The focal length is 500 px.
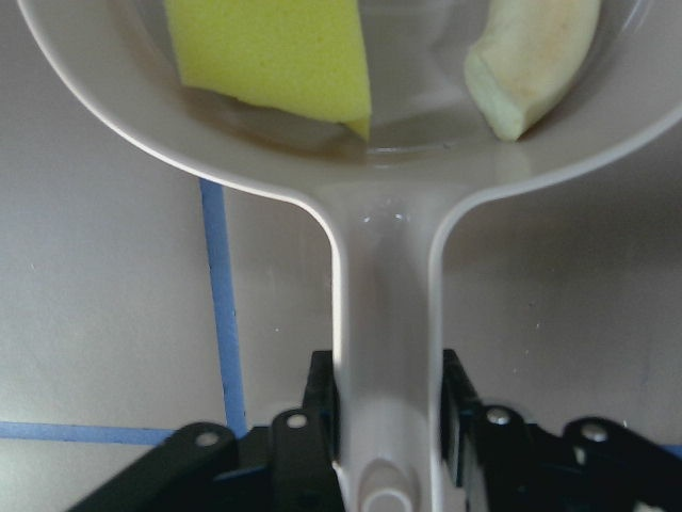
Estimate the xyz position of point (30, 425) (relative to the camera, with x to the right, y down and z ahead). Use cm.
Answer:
(-16.4, 8.8, 25.5)

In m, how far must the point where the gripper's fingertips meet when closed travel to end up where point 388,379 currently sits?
0.019

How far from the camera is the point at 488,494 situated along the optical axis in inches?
3.10

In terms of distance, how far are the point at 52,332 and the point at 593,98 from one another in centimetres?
25.4

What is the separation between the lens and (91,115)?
21.0cm

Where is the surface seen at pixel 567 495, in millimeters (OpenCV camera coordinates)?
(41, 45, 93)

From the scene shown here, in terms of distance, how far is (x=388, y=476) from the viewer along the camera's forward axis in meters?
0.138

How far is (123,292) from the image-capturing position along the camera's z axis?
23.0 cm

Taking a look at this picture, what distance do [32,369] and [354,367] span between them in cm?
19.2

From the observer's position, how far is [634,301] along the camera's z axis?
21.0cm

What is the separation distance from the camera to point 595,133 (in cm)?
15.3

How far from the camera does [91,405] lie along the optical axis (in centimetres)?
24.8

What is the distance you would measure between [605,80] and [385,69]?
78 mm

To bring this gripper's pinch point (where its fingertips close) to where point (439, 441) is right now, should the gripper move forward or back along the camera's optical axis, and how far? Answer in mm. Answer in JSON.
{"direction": "back", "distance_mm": 20}

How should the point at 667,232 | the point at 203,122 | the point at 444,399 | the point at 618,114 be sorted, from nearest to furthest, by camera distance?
the point at 444,399, the point at 618,114, the point at 203,122, the point at 667,232

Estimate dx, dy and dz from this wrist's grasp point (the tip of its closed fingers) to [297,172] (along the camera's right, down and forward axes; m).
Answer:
(-0.029, -0.066, 0.009)

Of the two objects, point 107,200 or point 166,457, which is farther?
point 107,200

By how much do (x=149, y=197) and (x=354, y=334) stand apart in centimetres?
12.6

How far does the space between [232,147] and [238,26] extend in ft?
0.131

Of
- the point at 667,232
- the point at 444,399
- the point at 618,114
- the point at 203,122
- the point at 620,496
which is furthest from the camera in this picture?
the point at 667,232

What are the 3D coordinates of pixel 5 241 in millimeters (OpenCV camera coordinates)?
(-158, -6, 229)

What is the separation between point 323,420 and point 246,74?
120 millimetres

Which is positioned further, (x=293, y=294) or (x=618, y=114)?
(x=293, y=294)

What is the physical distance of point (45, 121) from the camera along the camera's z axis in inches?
8.35

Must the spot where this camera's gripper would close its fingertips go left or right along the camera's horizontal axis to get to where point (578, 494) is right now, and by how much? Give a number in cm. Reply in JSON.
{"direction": "right", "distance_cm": 3.4}

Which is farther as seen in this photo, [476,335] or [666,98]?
[476,335]

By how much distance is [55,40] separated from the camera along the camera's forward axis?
0.142m
